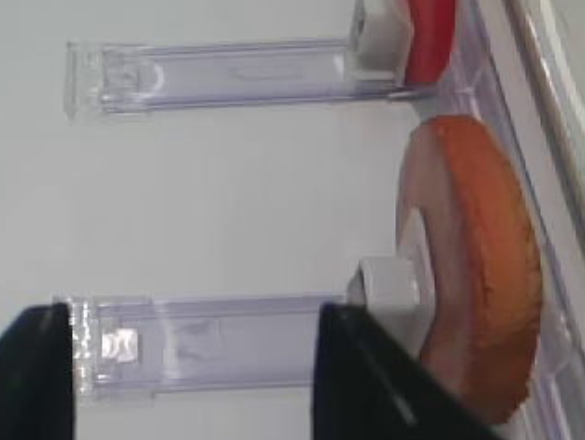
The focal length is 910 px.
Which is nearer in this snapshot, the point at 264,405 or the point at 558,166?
the point at 264,405

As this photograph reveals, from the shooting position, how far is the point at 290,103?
0.393 meters

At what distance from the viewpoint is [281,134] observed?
384 millimetres

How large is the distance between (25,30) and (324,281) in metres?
0.184

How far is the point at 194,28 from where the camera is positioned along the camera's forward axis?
1.353 feet

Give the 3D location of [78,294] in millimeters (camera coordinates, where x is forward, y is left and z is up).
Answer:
(342, 81, -28)

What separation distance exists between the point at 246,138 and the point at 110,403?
0.124 meters

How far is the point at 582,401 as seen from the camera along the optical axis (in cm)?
32.8

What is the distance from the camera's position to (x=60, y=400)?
4.26 inches

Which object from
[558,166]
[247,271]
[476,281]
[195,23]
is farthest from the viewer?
[195,23]

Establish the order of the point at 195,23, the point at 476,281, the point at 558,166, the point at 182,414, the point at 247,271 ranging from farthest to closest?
1. the point at 195,23
2. the point at 558,166
3. the point at 247,271
4. the point at 182,414
5. the point at 476,281

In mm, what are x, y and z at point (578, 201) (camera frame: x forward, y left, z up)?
(371, -110, 8)

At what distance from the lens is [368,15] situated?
0.368m

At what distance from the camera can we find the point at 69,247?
1.154 ft

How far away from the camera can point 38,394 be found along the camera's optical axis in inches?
3.73

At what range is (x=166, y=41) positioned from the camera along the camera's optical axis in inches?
16.05

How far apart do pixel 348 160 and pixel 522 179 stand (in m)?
0.068

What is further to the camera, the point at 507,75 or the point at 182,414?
the point at 507,75

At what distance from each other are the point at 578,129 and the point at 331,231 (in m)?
0.116

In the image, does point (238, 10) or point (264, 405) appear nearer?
point (264, 405)

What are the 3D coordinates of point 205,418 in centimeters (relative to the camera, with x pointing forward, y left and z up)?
(32.2, 3.1, -6.8)

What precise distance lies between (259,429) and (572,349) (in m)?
0.112

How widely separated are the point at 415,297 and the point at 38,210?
15.6 cm
